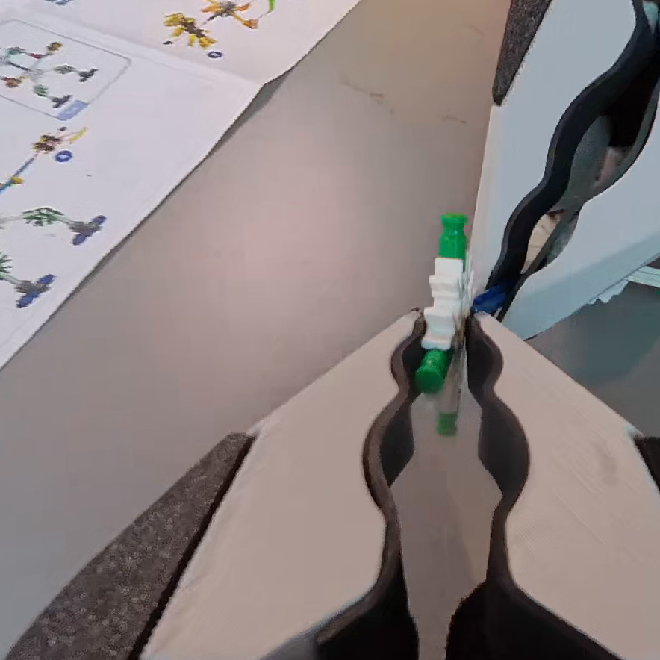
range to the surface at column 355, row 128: 27.6 centimeters
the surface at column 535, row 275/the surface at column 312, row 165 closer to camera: the surface at column 535, row 275
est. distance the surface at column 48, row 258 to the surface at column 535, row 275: 18.6 centimeters
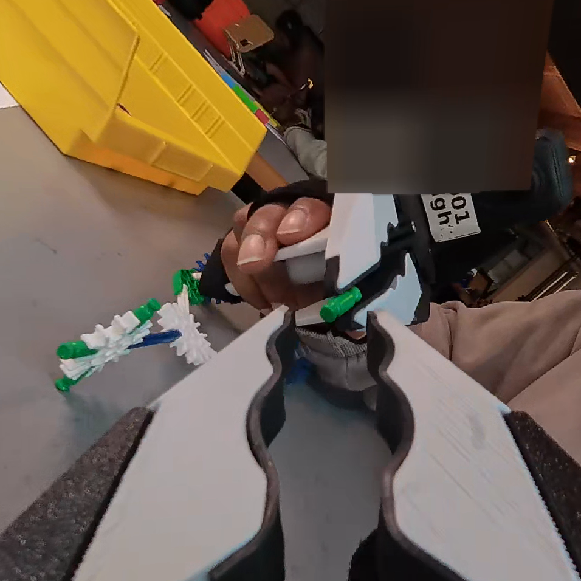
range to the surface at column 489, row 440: 8.2 centimeters
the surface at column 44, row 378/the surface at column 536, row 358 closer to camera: the surface at column 44, row 378
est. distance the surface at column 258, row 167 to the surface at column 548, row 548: 66.8 centimeters
